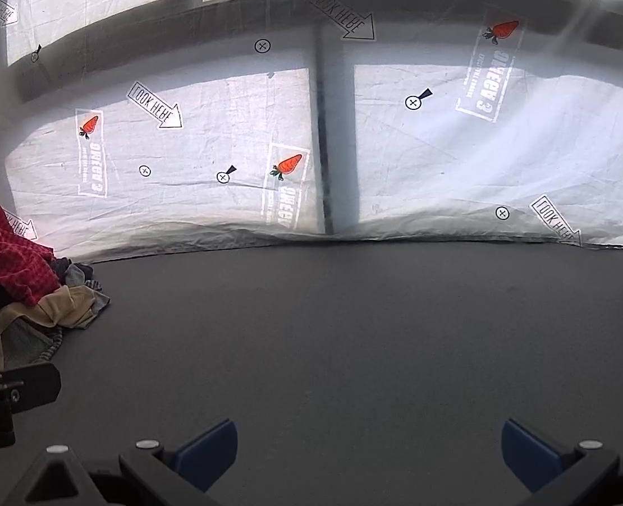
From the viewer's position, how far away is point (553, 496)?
0.057m

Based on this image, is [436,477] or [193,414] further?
[193,414]

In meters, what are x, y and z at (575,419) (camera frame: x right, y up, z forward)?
(0.292, -0.178, 0.374)

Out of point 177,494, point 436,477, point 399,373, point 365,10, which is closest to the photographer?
point 177,494

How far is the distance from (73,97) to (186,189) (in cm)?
36.0

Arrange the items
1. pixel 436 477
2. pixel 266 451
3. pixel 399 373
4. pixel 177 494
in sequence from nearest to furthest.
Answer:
pixel 177 494, pixel 436 477, pixel 266 451, pixel 399 373

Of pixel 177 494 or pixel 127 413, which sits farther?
pixel 127 413

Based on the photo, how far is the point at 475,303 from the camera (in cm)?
60.9

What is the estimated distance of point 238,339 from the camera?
1.979 ft

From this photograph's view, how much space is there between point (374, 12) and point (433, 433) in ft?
2.239

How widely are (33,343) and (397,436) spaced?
0.627 metres

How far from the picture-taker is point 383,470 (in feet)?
1.209

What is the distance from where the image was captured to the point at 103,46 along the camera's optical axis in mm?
743

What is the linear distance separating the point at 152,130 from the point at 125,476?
85.8cm

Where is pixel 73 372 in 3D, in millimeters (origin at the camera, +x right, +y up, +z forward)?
(-388, -171, 578)

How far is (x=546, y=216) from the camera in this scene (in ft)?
2.575

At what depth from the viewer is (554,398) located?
41.0 cm

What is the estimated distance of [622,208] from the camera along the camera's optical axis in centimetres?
72.9

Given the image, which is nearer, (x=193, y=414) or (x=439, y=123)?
(x=193, y=414)

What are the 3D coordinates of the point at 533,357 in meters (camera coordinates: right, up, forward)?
(0.289, -0.131, 0.483)

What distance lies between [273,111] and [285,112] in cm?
2.5

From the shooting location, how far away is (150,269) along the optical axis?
0.859 meters

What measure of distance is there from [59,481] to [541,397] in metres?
0.490
